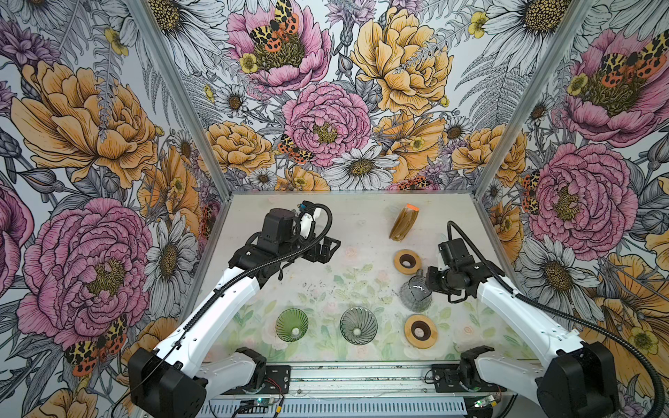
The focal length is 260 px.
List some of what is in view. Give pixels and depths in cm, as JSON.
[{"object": "brown coffee filter stack", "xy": [404, 221], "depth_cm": 104.7}, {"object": "grey glass dripper", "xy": [359, 325], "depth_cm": 83.0}, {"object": "green glass dripper", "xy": [292, 325], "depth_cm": 83.0}]
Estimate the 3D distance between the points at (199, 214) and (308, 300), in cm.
56.3
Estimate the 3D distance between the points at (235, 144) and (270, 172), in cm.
19.0
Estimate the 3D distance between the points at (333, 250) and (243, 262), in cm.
24.7
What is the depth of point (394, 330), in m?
0.848
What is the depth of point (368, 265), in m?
0.997
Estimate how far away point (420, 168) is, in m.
1.198
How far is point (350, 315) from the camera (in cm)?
80.5
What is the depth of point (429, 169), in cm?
119.9
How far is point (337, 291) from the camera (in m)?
0.933
